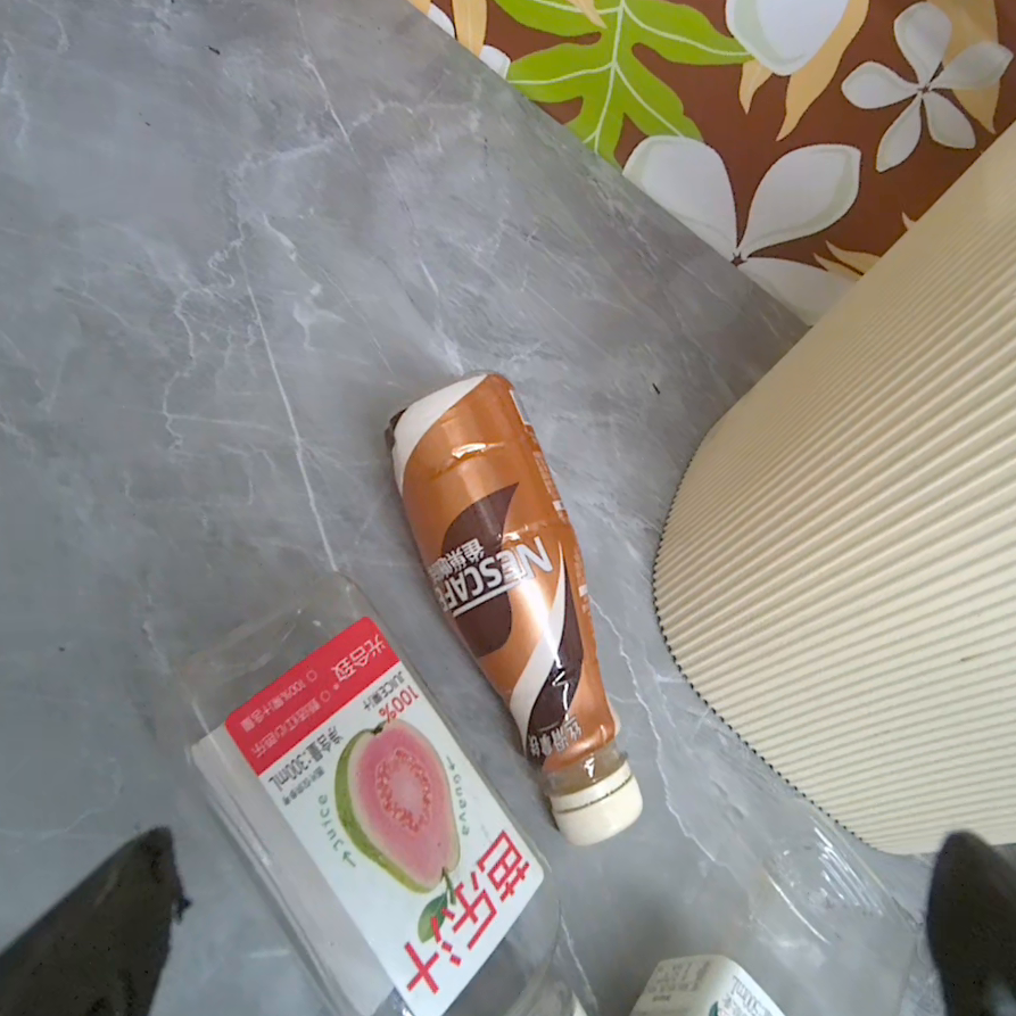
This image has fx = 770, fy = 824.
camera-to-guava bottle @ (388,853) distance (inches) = 8
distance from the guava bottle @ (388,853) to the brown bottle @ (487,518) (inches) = 4
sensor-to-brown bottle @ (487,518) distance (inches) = 11
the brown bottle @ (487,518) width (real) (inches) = 2
